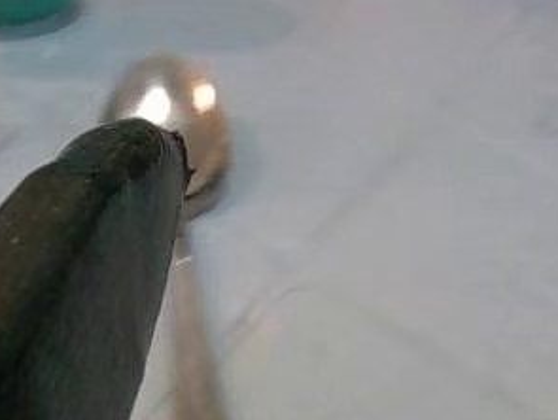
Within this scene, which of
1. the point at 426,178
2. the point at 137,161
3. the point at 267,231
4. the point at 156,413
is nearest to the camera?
the point at 137,161

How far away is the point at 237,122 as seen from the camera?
0.281 m

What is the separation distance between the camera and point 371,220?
24.2 centimetres

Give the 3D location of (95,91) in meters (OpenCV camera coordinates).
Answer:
(-0.067, -0.044, 0.287)

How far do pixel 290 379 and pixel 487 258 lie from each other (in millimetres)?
79

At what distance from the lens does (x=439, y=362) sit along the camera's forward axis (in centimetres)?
19.6

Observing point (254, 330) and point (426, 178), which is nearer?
point (254, 330)

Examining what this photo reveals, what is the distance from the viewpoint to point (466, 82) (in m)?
0.335

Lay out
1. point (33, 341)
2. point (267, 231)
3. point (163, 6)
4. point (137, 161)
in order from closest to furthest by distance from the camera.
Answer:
point (33, 341) → point (137, 161) → point (267, 231) → point (163, 6)

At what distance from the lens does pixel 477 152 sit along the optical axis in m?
0.283

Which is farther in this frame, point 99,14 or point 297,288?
point 99,14

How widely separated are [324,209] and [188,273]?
52mm

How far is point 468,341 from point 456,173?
84 millimetres

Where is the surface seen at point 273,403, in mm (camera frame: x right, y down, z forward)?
(-1, 43, 181)

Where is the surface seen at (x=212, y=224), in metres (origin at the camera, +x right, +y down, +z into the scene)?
(-0.019, 0.004, 0.232)

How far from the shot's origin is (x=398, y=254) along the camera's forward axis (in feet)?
0.752

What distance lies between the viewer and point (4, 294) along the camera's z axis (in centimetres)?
6.4

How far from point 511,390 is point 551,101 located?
179mm

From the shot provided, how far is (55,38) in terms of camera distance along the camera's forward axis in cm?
32.1

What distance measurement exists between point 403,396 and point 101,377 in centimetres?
12.2

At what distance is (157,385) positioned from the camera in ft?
0.600

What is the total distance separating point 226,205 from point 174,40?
12.0 centimetres
